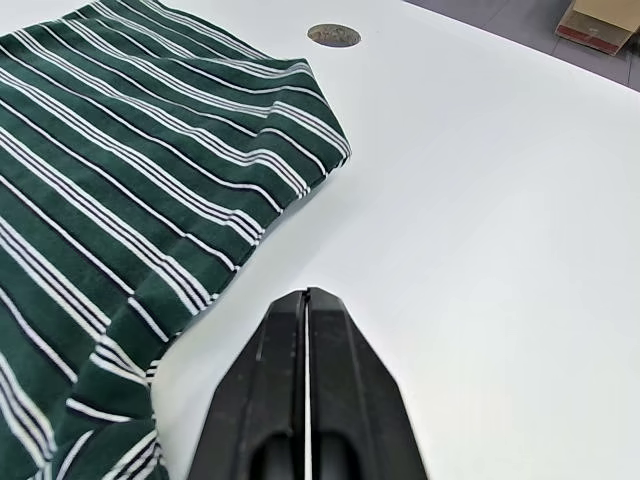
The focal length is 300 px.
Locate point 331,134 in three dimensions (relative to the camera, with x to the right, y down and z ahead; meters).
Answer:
(0.008, -0.077, 0.186)

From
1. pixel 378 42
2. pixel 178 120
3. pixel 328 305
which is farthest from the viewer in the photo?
pixel 378 42

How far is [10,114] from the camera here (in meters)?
0.22

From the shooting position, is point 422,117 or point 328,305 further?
point 422,117

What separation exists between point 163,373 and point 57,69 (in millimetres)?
289

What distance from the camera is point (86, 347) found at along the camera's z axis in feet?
0.45

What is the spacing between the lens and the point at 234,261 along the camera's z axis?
0.15 meters

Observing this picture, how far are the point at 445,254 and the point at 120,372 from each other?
6.96 inches

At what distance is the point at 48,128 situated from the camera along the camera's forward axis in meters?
0.21

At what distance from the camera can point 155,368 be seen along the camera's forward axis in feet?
0.46

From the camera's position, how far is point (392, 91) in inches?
10.85

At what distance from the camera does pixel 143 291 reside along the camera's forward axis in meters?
0.14

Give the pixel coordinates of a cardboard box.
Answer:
[600, 19]

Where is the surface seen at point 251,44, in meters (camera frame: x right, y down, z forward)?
(-0.066, -0.211, 0.298)

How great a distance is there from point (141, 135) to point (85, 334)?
0.458 ft

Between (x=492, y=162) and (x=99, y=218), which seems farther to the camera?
(x=492, y=162)

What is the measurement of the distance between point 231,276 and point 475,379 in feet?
0.43

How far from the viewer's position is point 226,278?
0.15m
